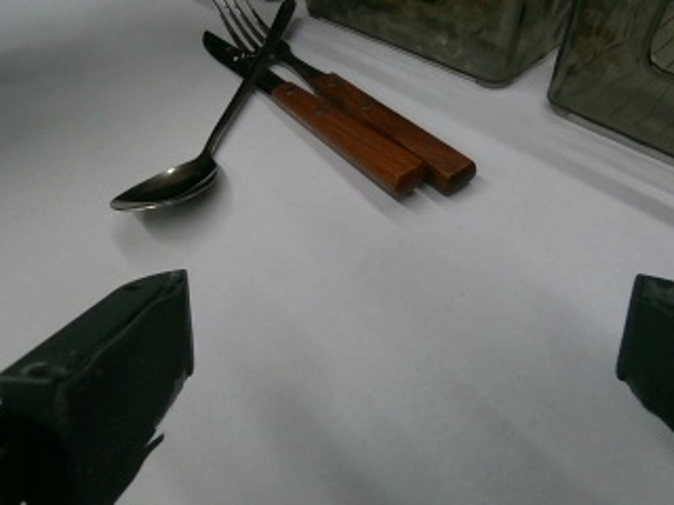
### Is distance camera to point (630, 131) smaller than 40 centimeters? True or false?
true

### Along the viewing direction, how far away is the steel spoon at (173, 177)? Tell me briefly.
19.1 centimeters.

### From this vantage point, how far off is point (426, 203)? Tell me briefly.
That's 17.6 centimeters.

